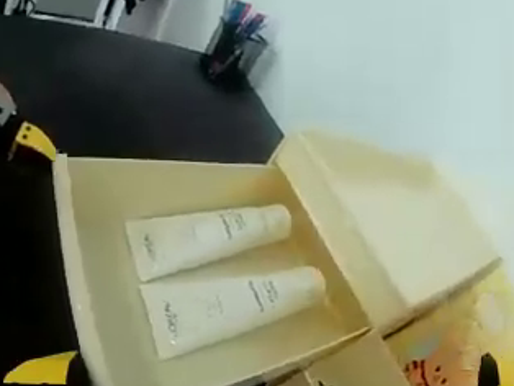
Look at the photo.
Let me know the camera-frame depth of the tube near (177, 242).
Roughly 18.7 cm from the viewpoint.
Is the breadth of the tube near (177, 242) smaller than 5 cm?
Yes.
